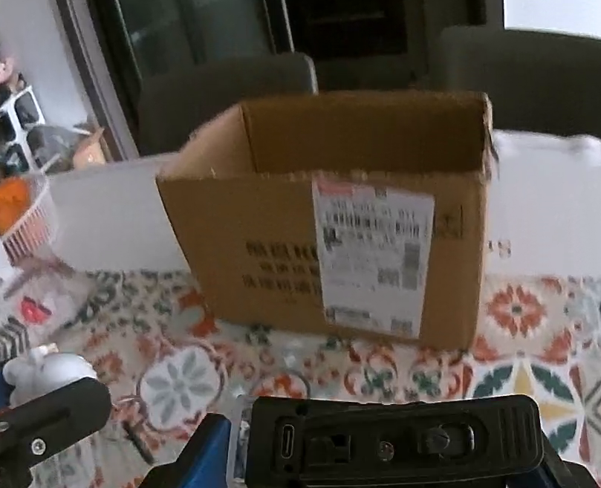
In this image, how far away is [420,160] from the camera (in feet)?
1.293

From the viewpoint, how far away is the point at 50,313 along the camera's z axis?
1.459 feet

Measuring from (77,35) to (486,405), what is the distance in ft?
6.371

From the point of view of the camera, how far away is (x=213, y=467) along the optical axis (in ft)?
0.316

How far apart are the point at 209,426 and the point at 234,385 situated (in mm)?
261

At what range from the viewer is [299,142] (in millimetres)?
431

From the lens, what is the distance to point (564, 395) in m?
0.277

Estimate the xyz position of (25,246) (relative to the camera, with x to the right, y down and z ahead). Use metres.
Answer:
(-0.394, -0.009, 0.570)

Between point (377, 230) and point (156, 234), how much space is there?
1.219 feet

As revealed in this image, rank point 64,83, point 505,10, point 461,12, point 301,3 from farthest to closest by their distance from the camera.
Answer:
point 301,3 > point 64,83 > point 461,12 > point 505,10

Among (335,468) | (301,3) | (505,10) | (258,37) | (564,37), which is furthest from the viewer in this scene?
(301,3)

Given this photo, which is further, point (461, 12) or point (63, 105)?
point (63, 105)

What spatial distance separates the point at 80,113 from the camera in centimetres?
178.5

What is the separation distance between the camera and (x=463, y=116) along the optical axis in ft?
1.163

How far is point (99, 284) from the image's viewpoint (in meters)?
0.515

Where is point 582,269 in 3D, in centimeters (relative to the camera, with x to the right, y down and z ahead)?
(25.9, 1.8, 36.7)

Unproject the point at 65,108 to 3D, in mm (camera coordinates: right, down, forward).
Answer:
(-1050, -619, 1779)

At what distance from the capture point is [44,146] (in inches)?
67.11

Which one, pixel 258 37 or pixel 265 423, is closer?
pixel 265 423

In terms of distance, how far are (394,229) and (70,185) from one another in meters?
0.732

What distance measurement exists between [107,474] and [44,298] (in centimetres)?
21.9

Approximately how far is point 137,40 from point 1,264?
1.510 meters

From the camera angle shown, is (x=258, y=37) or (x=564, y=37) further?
(x=258, y=37)
